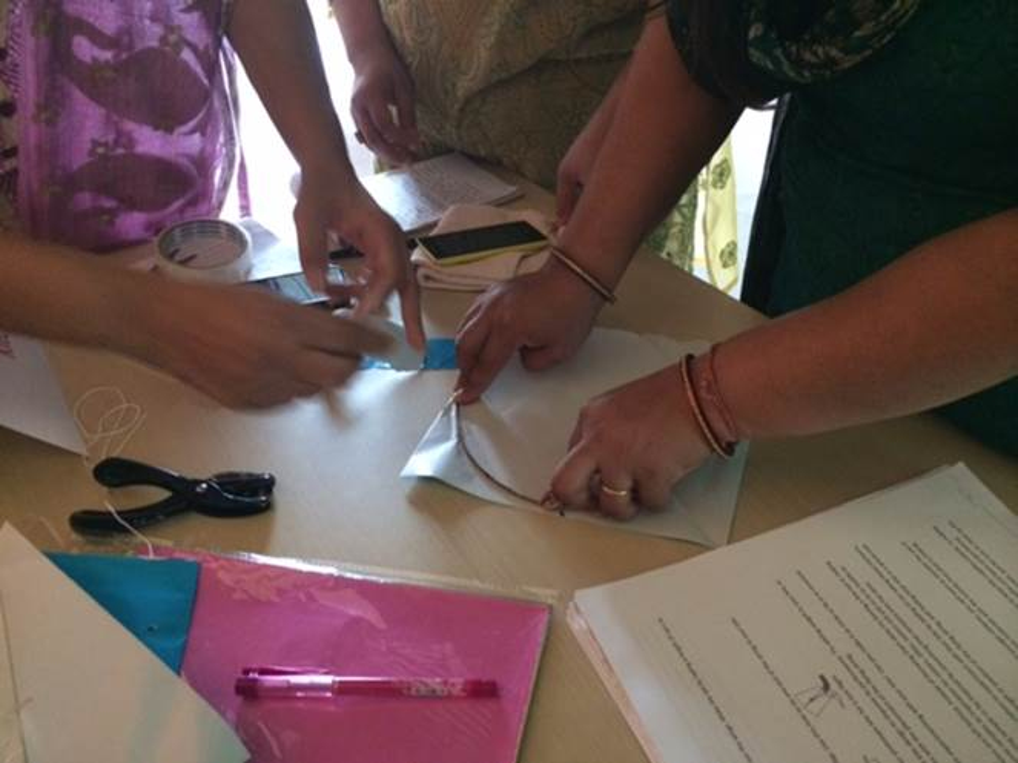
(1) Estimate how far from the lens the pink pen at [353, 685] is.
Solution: 78 centimeters
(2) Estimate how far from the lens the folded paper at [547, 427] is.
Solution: 97 centimeters
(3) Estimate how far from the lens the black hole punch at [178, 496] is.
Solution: 88 centimeters
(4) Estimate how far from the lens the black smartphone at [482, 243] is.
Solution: 114 centimeters
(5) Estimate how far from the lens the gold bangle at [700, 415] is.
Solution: 88 centimeters
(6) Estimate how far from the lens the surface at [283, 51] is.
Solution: 106 centimeters
